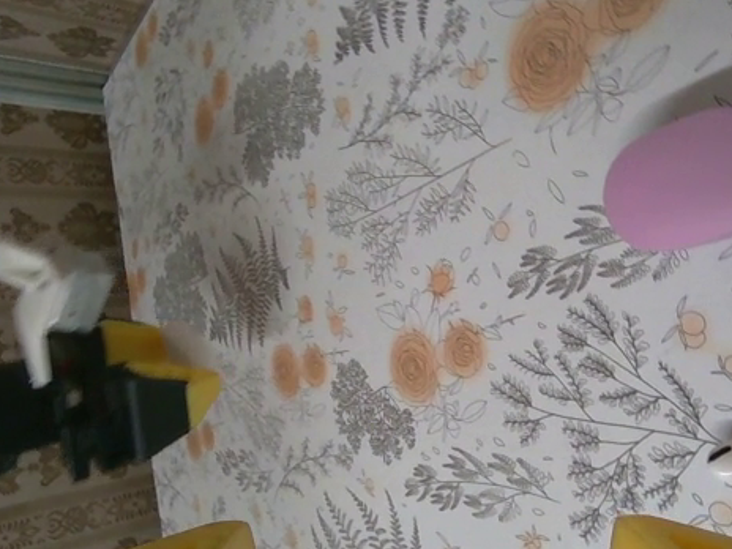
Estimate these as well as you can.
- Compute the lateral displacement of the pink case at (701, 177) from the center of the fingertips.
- 8.6 centimetres to the right
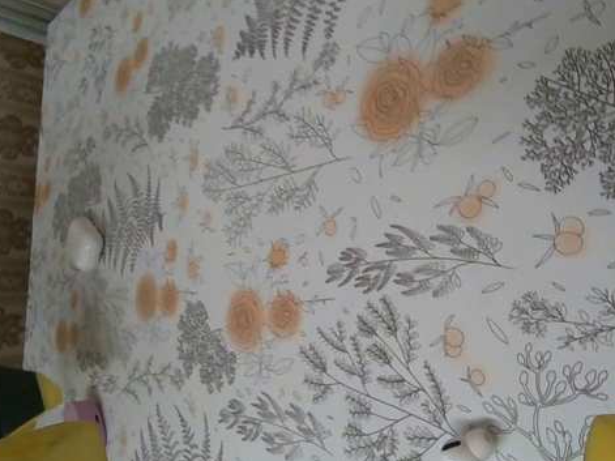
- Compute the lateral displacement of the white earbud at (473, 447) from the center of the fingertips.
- 5.6 centimetres to the right
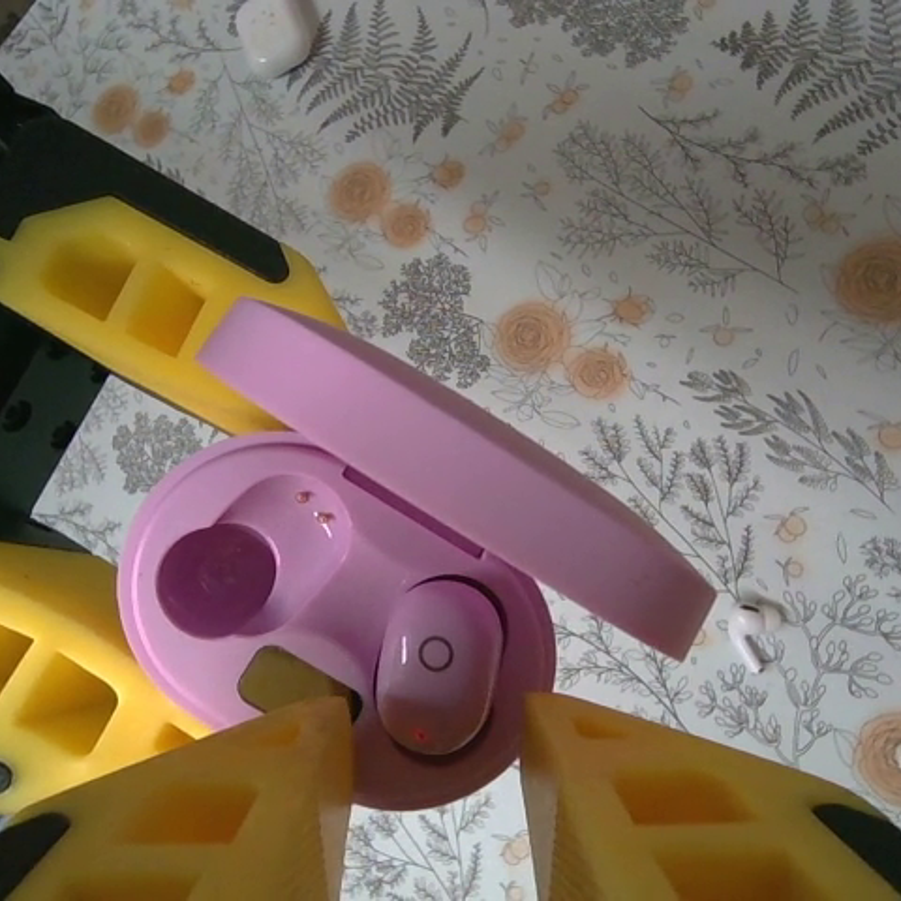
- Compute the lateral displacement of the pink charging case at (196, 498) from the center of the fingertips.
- 3.0 centimetres to the left
